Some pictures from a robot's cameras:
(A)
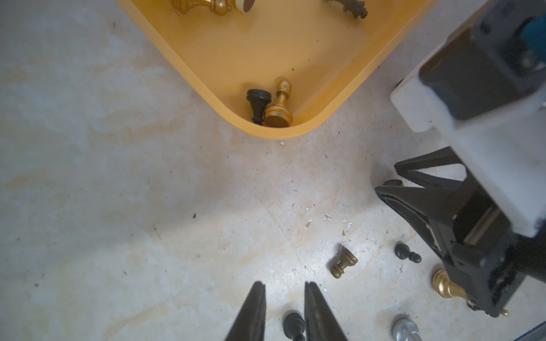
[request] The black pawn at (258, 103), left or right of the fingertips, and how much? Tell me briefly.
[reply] Something like 0.015 m to the left.
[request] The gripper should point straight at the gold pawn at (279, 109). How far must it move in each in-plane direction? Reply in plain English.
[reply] 0.002 m to the right and 0.064 m up, then it's aligned.
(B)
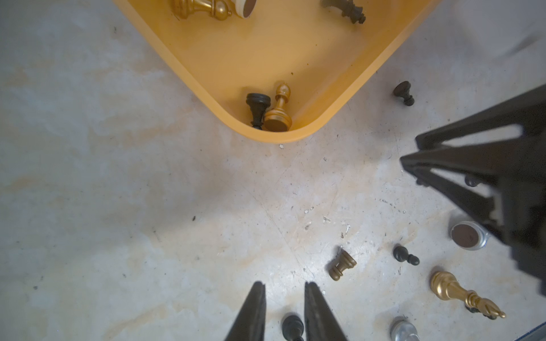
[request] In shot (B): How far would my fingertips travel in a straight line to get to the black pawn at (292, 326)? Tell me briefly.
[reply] 0.114 m.
